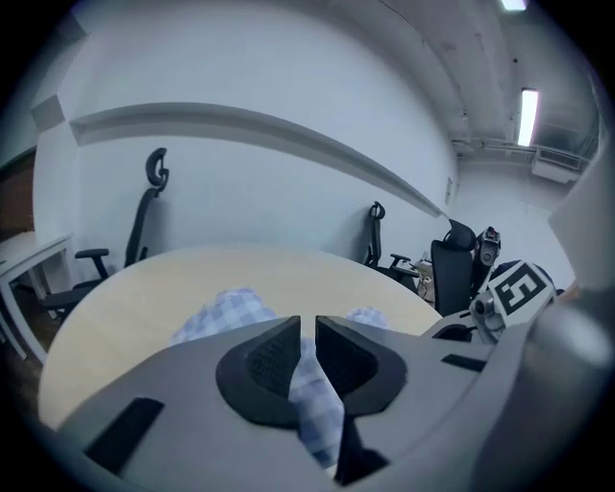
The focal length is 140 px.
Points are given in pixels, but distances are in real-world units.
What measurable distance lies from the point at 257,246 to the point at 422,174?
7.456ft

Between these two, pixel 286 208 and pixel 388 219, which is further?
pixel 388 219

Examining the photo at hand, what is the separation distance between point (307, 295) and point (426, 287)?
299.4cm

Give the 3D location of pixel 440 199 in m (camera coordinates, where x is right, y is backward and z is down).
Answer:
(2.503, -2.146, -0.874)

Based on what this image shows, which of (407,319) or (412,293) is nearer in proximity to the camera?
(407,319)

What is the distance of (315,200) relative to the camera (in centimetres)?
113.8

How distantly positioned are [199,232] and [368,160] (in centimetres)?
146.2

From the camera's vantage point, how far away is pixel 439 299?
607 mm

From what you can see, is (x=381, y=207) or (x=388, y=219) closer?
(x=381, y=207)

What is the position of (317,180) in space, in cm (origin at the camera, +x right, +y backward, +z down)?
(6.6, -109.6, -51.7)

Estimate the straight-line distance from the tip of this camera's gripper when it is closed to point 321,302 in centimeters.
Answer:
25.9

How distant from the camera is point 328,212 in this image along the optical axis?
48.29 inches

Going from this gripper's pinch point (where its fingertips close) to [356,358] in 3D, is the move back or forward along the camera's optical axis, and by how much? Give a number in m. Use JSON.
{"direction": "back", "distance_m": 0.048}

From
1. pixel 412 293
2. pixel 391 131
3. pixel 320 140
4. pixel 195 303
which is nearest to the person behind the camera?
pixel 195 303

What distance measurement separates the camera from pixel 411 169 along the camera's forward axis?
4.757 ft

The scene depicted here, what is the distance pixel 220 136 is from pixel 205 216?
518mm

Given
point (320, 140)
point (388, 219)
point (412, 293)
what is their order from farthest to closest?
point (388, 219) > point (320, 140) > point (412, 293)

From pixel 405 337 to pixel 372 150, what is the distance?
145.8 cm

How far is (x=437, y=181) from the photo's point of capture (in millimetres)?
1922

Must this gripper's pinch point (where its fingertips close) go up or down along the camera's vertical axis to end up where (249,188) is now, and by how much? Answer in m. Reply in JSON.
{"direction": "up", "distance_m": 0.427}

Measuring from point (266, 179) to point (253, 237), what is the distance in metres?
0.419

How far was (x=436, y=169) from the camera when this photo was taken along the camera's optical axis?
181.5 cm

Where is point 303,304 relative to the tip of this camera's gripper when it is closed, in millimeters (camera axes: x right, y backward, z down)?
(-23, -223, 88)

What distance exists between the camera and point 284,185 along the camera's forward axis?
992mm

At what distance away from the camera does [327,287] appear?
423 mm

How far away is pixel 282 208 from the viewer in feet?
3.394

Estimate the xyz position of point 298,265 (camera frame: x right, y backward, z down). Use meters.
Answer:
(-0.042, -0.550, 0.079)
